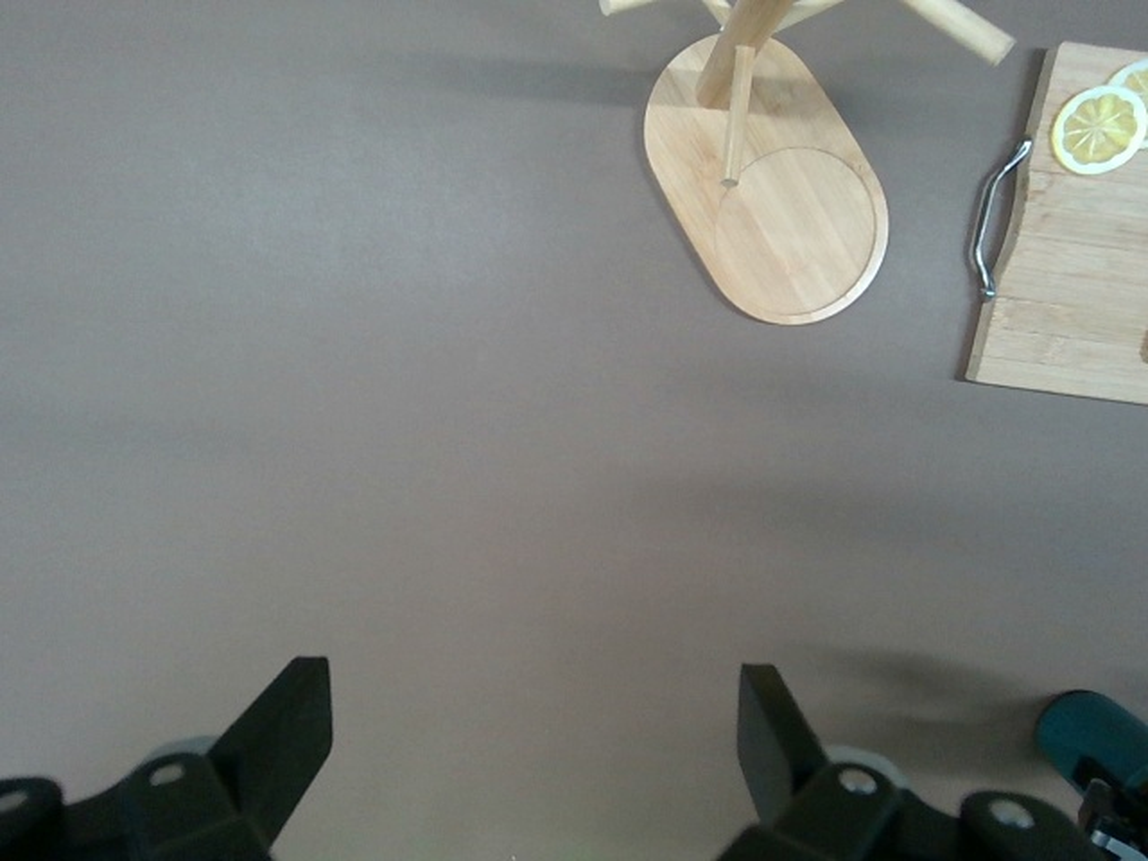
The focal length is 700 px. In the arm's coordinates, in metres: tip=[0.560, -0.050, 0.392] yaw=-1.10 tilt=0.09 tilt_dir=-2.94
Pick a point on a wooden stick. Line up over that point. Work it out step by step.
Wooden stick: at (978, 34)
Spot straight below the gripper: (578, 430)
Error right in the picture ≈ 0.154 m
Error up in the picture ≈ 0.185 m
Picture right, in the arm's axes = (cos(yaw), sin(yaw)) = (cos(-1.10), sin(-1.10)) = (0.454, -0.891)
Picture up, in the arm's axes = (-sin(yaw), cos(yaw)) = (0.891, 0.454)
Move = error right * picture right + error up * picture up = 0.154 * (0.454, -0.891) + 0.185 * (0.891, 0.454) = (0.235, -0.053) m
New position = tip + move = (0.560, -0.050) + (0.235, -0.053) = (0.795, -0.103) m
Length of the move = sqrt(0.235^2 + (-0.053)^2) = 0.241 m
Lined up before moving (within 0.02 m)? 0.241 >= 0.02, so no
